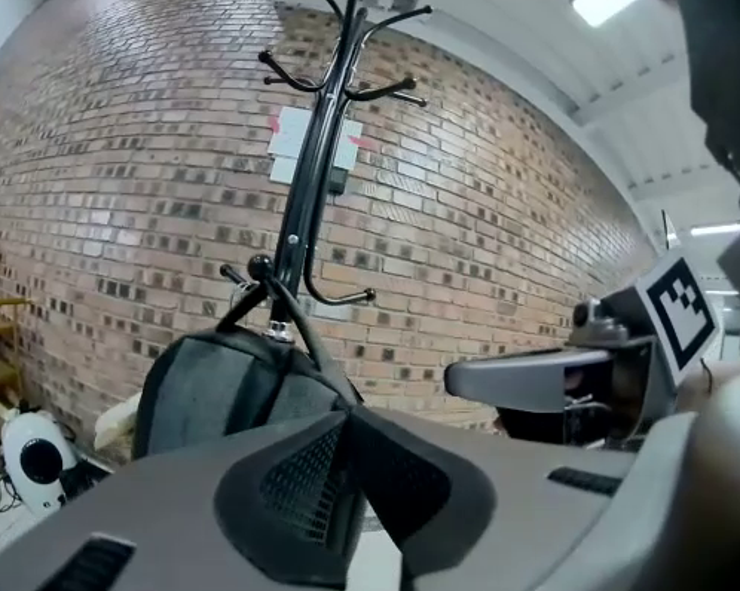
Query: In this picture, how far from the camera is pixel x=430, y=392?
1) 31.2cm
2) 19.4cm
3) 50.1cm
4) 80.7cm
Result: 4
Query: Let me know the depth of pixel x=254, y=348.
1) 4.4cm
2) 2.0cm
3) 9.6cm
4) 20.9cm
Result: 4
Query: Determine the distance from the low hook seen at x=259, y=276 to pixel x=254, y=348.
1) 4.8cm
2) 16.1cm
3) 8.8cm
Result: 3
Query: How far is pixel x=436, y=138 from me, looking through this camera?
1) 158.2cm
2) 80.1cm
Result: 2
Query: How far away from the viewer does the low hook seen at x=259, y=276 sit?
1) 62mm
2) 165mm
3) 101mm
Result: 2
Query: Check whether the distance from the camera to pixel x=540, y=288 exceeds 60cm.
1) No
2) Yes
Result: 2
